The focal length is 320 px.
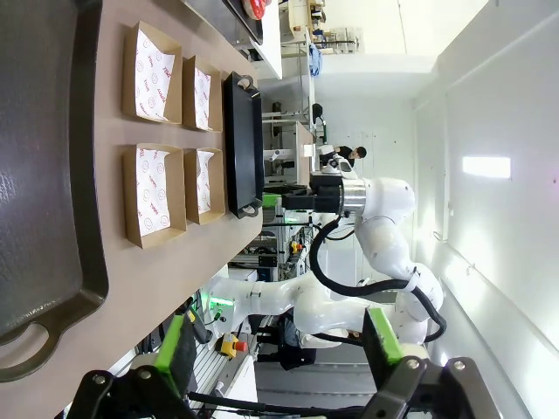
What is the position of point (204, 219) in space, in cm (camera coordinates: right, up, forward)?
(-15.4, -1.3, 64.6)

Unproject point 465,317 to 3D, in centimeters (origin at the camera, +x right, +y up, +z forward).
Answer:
(227.8, -127.4, 326.0)

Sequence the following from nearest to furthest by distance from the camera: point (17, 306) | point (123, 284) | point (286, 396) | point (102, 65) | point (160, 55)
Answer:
point (17, 306), point (102, 65), point (123, 284), point (160, 55), point (286, 396)

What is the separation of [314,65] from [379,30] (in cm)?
139.9

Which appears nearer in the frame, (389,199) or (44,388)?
(44,388)

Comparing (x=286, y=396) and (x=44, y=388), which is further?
(x=286, y=396)

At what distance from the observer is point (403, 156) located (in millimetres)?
4613

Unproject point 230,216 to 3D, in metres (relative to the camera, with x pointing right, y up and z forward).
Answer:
(-0.128, -0.009, 0.822)

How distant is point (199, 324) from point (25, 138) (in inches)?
29.34

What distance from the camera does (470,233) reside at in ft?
10.600

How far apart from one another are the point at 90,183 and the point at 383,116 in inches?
188.76

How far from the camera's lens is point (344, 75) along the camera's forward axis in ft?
13.172

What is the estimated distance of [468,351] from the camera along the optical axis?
119.59 inches

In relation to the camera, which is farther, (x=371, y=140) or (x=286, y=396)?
(x=371, y=140)

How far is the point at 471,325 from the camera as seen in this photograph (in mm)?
3082

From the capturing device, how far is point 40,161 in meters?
0.254

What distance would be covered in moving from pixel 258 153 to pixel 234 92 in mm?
254

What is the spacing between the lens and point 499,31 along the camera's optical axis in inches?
79.16

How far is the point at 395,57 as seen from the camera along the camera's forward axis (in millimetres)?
3771

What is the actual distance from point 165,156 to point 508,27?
2.949 meters

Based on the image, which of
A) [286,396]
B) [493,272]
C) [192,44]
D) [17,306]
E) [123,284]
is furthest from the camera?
[286,396]

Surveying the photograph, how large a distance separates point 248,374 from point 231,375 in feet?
0.463

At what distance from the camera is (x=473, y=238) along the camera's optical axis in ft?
10.311
